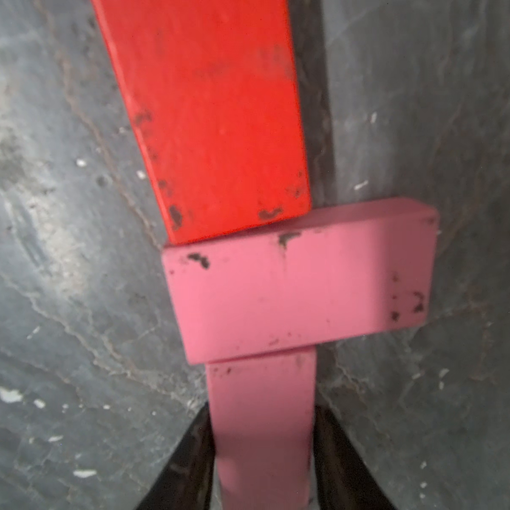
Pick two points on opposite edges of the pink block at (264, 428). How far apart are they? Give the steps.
Actual size ≈ 2.7 cm
Edges: (212, 428), (312, 428)
Size in the image = 312 - 212 = 100 px
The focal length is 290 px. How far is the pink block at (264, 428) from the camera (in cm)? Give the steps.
Depth = focal length × actual size / size in the image = 290 × 2.7 / 100 = 7.8 cm
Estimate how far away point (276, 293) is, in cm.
6.2
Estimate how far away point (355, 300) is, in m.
0.065
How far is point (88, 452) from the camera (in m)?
0.096
